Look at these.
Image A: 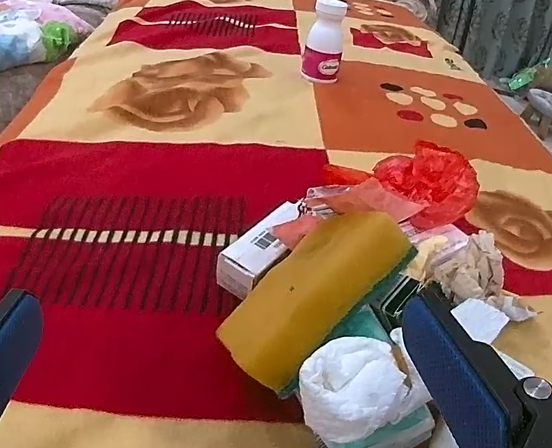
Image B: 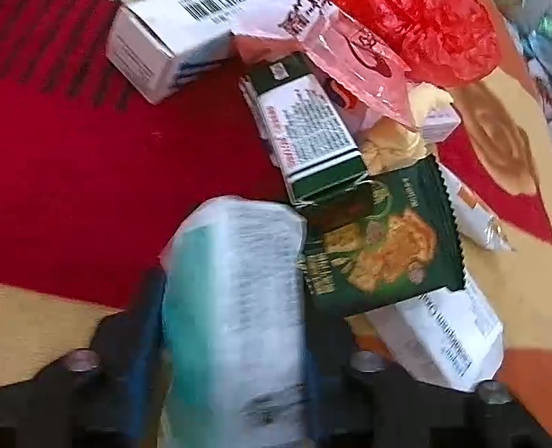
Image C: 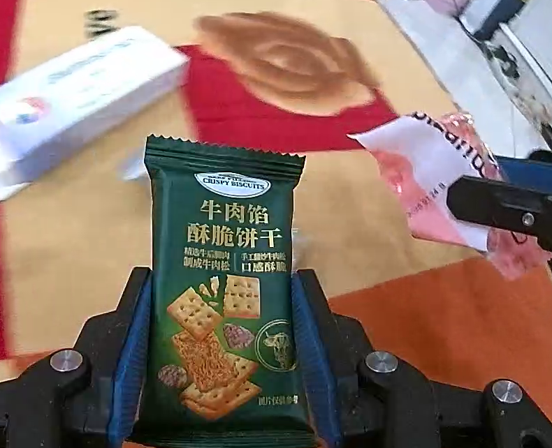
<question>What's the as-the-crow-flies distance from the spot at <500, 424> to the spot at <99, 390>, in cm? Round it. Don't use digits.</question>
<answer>Seven centimetres.</answer>
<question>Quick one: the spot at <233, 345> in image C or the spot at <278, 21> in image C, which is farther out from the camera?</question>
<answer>The spot at <278, 21> in image C.</answer>
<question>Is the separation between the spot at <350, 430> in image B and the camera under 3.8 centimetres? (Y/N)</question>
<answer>N.</answer>
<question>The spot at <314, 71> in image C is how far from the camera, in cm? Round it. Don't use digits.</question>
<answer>Twenty-eight centimetres.</answer>
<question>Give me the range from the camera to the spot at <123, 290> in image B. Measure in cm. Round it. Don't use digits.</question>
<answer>Thirteen centimetres.</answer>
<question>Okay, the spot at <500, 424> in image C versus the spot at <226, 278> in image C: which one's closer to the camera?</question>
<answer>The spot at <500, 424> in image C.</answer>
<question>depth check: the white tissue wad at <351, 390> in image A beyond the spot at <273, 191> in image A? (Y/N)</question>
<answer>N.</answer>
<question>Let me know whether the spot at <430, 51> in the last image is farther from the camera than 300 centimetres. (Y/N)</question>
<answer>N.</answer>
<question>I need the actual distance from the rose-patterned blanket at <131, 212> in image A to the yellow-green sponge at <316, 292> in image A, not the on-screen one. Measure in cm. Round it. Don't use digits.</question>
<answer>Eighteen centimetres.</answer>
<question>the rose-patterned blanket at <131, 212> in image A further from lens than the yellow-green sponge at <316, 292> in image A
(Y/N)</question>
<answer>Y.</answer>
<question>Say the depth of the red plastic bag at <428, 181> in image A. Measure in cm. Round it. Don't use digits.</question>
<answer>Twenty-nine centimetres.</answer>
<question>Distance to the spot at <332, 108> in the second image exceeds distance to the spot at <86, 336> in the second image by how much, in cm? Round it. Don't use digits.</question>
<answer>Two centimetres.</answer>
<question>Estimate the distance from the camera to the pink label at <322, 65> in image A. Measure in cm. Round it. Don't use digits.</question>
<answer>Fifty-two centimetres.</answer>
